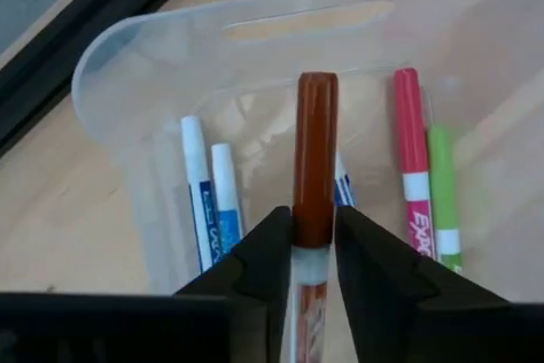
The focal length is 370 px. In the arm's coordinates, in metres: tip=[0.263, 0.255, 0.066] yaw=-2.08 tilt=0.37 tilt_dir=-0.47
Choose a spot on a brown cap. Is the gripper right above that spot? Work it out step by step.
Brown cap: pixel (313, 219)
Where the gripper would land: (304, 225)
Gap right in the image ~ 0.002 m
Gap up in the image ~ 0.003 m
Image right, in the arm's axes = (cos(yaw), sin(yaw)) = (cos(-2.08), sin(-2.08)) = (-0.487, -0.873)
Image up, in the arm's axes = (-sin(yaw), cos(yaw)) = (0.873, -0.487)
Move = gap right * image right + gap up * image up = 0.002 * (-0.487, -0.873) + 0.003 * (0.873, -0.487) = (0.002, -0.003) m
New position = tip + move = (0.263, 0.255) + (0.002, -0.003) = (0.265, 0.252) m
Length of the move = sqrt(0.002**2 + (-0.003)**2) = 0.004 m
Lined up (within 0.02 m)? 0.004 < 0.02, so yes
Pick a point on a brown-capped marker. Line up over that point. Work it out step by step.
Brown-capped marker: pixel (316, 134)
Where the gripper would land: (304, 225)
Gap right in the image ~ 0.002 m
Gap up in the image ~ 0.025 m
Image right, in the arm's axes = (cos(yaw), sin(yaw)) = (cos(-2.08), sin(-2.08)) = (-0.487, -0.873)
Image up, in the arm's axes = (-sin(yaw), cos(yaw)) = (0.873, -0.487)
Move = gap right * image right + gap up * image up = 0.002 * (-0.487, -0.873) + 0.025 * (0.873, -0.487) = (0.021, -0.014) m
New position = tip + move = (0.263, 0.255) + (0.021, -0.014) = (0.284, 0.241) m
Length of the move = sqrt(0.021**2 + (-0.014)**2) = 0.025 m
Lined up to begin with (within 0.02 m)? 0.025 >= 0.02, so no
